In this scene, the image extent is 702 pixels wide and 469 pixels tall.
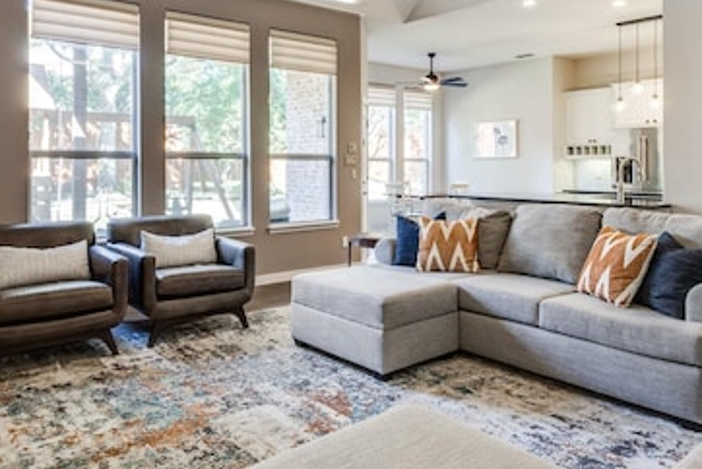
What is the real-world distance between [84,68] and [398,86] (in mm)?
4946

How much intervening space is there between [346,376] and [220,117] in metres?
3.03

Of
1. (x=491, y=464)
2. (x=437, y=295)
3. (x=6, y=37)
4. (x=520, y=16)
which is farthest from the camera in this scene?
(x=520, y=16)

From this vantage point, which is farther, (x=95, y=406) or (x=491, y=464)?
(x=95, y=406)

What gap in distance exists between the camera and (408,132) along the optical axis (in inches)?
375

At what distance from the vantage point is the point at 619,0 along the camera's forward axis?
5562 mm

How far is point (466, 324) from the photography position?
3627 mm

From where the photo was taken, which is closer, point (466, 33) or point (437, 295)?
point (437, 295)

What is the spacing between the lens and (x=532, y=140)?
28.1 ft

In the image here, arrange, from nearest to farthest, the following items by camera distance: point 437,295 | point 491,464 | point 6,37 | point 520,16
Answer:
point 491,464 < point 437,295 < point 6,37 < point 520,16

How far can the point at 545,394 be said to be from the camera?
3.12 meters

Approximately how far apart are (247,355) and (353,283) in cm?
81

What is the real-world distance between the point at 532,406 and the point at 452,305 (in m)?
0.80

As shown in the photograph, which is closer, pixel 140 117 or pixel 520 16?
pixel 140 117

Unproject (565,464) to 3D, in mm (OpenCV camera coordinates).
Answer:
(850, 896, 2460)

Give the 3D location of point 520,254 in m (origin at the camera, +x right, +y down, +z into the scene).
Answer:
(1.09, 0.12, 3.84)

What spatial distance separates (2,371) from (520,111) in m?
7.37

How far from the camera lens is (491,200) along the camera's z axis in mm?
4848

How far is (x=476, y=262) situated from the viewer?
3.94 meters

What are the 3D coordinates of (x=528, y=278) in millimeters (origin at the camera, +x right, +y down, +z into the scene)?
(1109, 258, 3734)

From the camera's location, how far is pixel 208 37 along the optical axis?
17.0ft

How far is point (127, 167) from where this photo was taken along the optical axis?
4934 millimetres

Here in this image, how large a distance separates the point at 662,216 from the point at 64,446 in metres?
3.25
